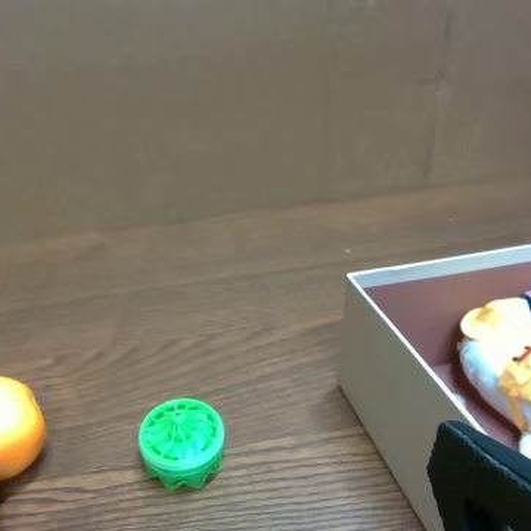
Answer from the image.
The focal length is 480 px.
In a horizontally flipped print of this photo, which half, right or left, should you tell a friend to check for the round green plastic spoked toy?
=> right
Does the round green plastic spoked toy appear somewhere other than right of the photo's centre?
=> yes
